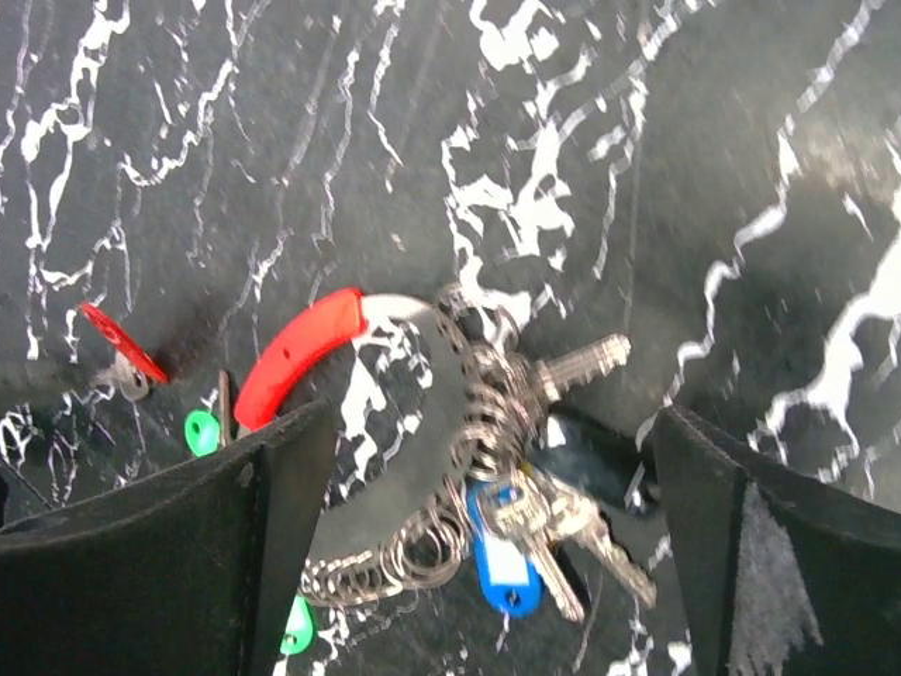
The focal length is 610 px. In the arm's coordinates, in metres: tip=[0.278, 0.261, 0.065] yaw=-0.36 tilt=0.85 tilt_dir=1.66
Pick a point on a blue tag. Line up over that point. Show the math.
Blue tag: pixel (503, 565)
Going straight down, the gripper lands at: (566, 380)
Error right in the picture: about -0.022 m
Error up in the picture: about -0.066 m
Picture right, in the arm's axes = (cos(yaw), sin(yaw)) = (cos(-0.36), sin(-0.36)) = (0.936, -0.352)
Picture up, in the arm's axes = (-sin(yaw), cos(yaw)) = (0.352, 0.936)
Move = error right * picture right + error up * picture up = -0.022 * (0.936, -0.352) + (-0.066) * (0.352, 0.936) = (-0.044, -0.054) m
New position = tip + move = (0.278, 0.261) + (-0.044, -0.054) = (0.234, 0.207) m
Length of the move = sqrt((-0.044)^2 + (-0.054)^2) = 0.070 m
Lined up to begin with (within 0.02 m)? 0.070 >= 0.02, so no
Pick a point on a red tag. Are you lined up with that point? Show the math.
Red tag: pixel (123, 345)
Going straight down, the gripper lands at: (566, 380)
Error right in the picture: about -0.194 m
Error up in the picture: about 0.004 m
Picture right, in the arm's axes = (cos(yaw), sin(yaw)) = (cos(-0.36), sin(-0.36)) = (0.936, -0.352)
Picture up, in the arm's axes = (-sin(yaw), cos(yaw)) = (0.352, 0.936)
Move = error right * picture right + error up * picture up = -0.194 * (0.936, -0.352) + 0.004 * (0.352, 0.936) = (-0.180, 0.072) m
New position = tip + move = (0.278, 0.261) + (-0.180, 0.072) = (0.098, 0.333) m
Length of the move = sqrt((-0.180)^2 + 0.072^2) = 0.194 m
Lined up (within 0.02 m)? 0.194 >= 0.02, so no
